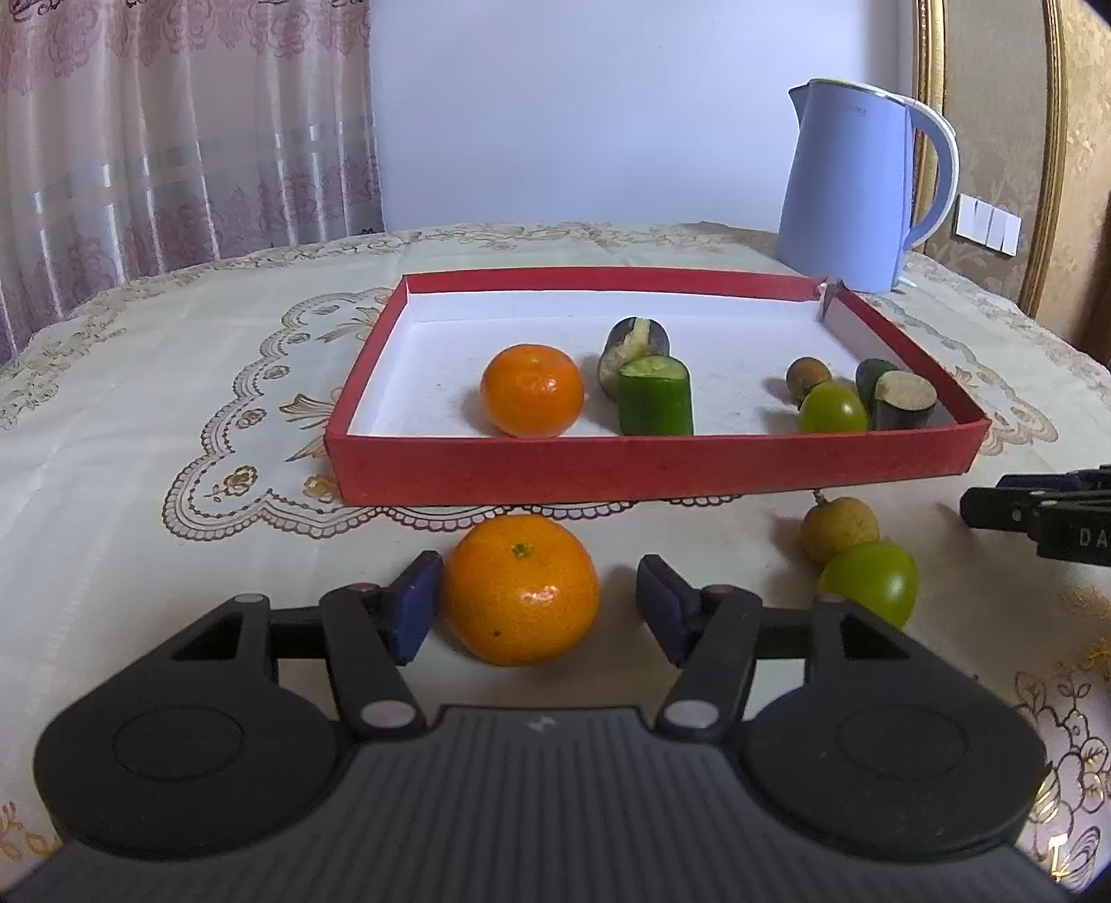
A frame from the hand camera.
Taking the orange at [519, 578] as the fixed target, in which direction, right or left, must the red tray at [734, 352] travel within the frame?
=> left
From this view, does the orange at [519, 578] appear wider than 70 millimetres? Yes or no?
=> No
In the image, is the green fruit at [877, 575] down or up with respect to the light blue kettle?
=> down
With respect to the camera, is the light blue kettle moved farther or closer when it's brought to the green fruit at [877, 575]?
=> closer
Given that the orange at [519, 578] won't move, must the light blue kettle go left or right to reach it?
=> left
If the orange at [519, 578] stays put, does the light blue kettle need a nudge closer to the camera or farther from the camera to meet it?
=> closer
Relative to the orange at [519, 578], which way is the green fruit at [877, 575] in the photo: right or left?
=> right
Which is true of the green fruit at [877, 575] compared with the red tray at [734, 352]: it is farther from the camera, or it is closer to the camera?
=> closer
